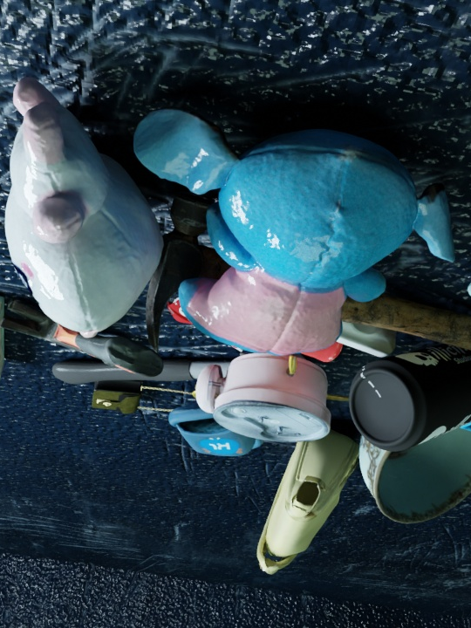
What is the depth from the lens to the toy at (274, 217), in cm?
54.0
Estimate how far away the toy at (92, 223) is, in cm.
53.1
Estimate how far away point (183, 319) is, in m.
0.759
